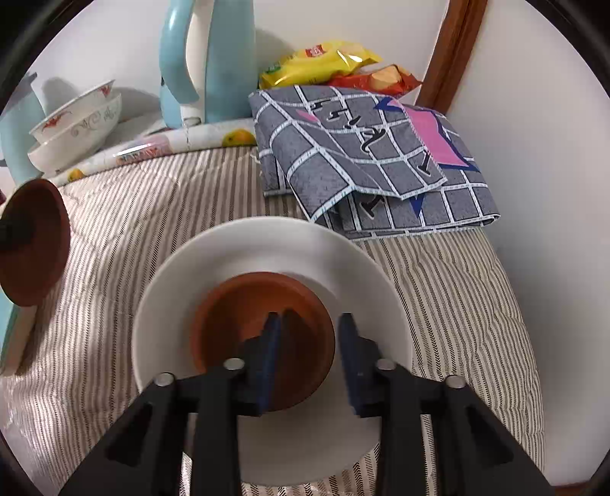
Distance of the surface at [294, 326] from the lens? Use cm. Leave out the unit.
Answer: 11.7
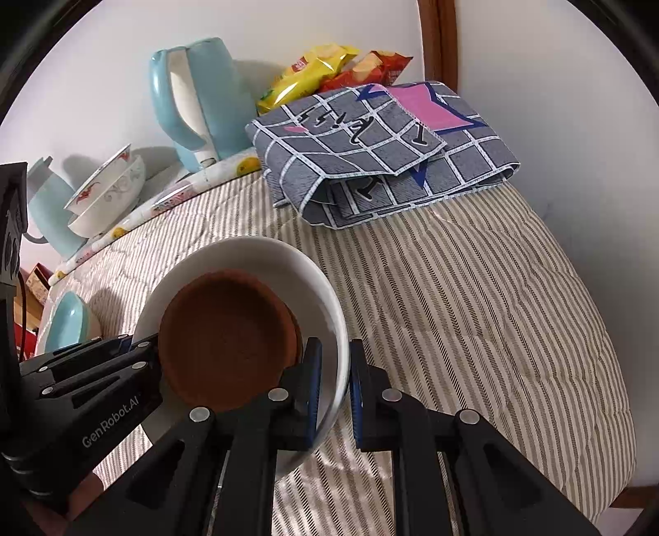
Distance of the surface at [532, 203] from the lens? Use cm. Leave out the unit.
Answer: 31.5
